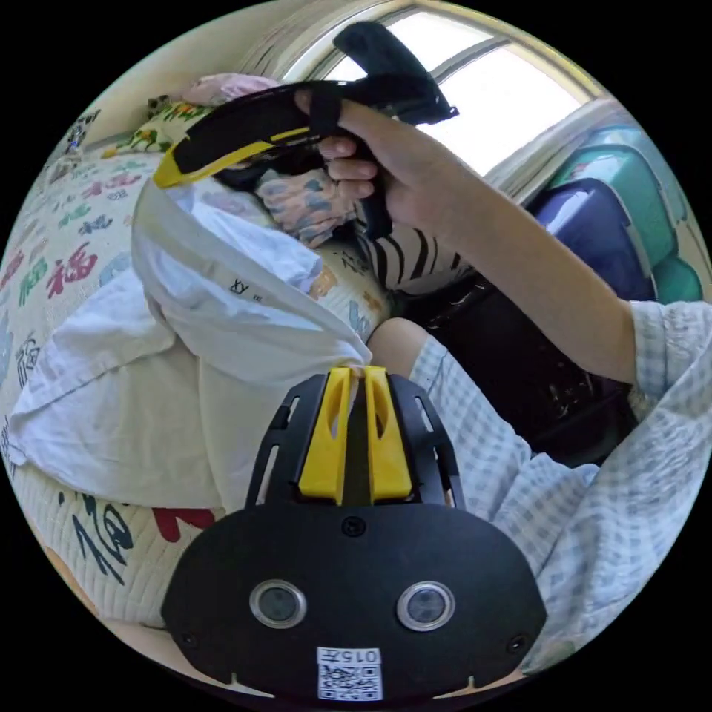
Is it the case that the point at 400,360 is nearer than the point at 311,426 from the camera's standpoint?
No

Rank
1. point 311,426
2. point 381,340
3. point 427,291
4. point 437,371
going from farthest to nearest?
point 427,291 > point 381,340 > point 437,371 > point 311,426

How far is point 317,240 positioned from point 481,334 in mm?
462

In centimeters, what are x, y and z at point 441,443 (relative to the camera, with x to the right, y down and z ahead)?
(3.3, 3.1, 7.4)

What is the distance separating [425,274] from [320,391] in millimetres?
439

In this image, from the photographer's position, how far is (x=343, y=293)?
1.381ft

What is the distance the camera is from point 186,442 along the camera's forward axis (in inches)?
5.93

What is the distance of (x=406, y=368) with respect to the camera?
1.039 ft

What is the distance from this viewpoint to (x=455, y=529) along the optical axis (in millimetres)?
43

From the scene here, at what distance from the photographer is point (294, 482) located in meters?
0.062

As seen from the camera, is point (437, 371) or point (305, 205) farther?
point (305, 205)

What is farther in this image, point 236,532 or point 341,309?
point 341,309

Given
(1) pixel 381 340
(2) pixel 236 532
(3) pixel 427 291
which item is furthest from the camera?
(3) pixel 427 291

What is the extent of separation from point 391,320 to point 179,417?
37.3 cm

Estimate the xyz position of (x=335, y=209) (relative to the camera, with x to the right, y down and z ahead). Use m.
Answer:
(-0.056, -0.383, 0.435)

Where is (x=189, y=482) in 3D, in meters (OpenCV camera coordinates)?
(-0.158, 0.112, 0.137)

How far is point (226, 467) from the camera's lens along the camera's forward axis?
170 millimetres

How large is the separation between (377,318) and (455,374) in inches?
8.50

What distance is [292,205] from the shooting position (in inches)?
15.79

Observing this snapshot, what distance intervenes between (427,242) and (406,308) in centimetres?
20.4

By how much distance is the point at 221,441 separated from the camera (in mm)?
175

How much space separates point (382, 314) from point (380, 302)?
0.106ft

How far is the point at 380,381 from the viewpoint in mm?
108
